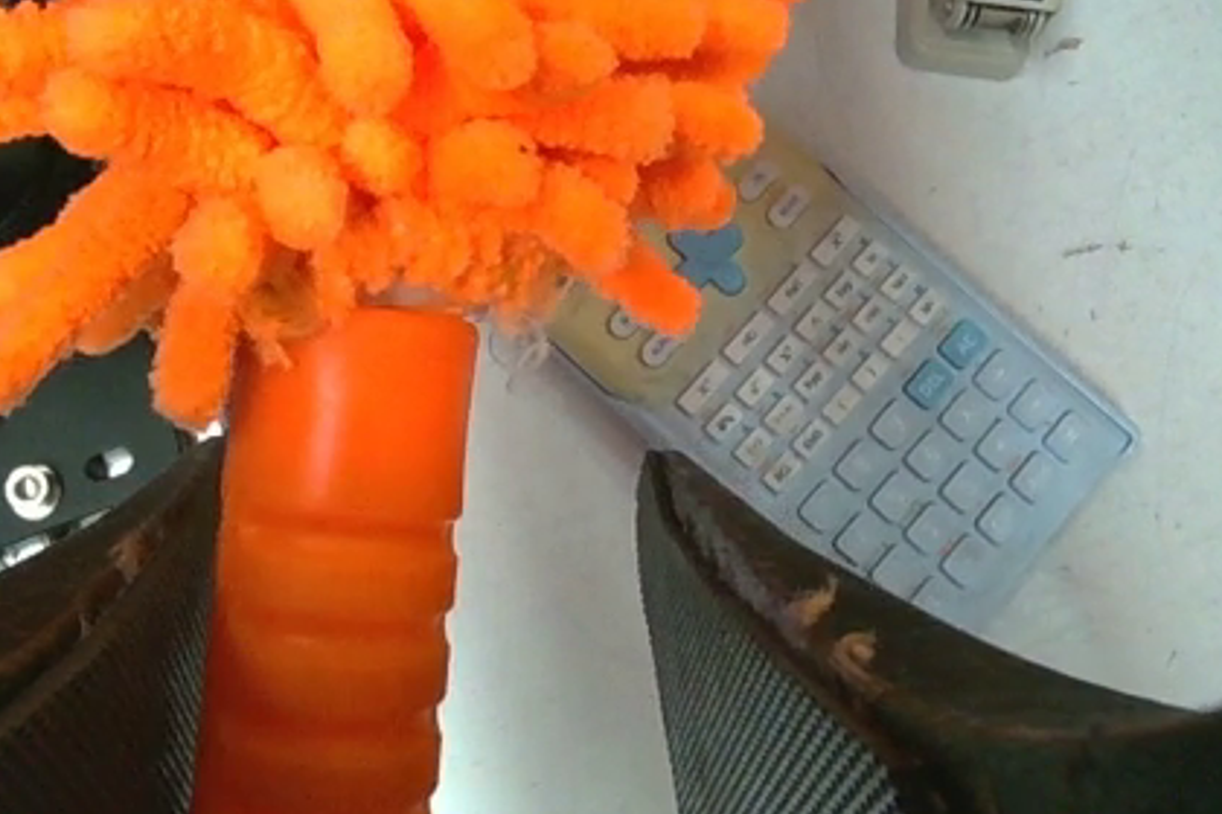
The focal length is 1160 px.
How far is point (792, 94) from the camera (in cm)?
30.0
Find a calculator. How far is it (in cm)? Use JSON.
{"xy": [880, 411], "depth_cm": 26.8}
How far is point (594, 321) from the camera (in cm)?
27.2
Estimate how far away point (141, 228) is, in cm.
10.3
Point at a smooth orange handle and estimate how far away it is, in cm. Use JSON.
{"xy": [350, 437], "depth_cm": 11.3}
